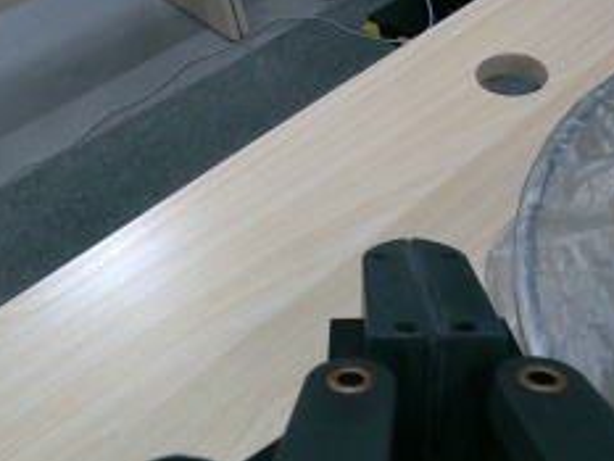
**depth from camera for the spot at [425, 283]**
9.5 centimetres

**For the spot at [17, 59] and the spot at [559, 404], whose distance to the camera is larger?**
the spot at [17, 59]

**Is the distance from the camera to the spot at [562, 441] greater than the distance to the spot at [101, 362]?**
no

**I'd like the distance from the camera to the spot at [333, 201].**
34.5 centimetres

**What's the depth to the spot at [346, 177]?**
35.6 centimetres

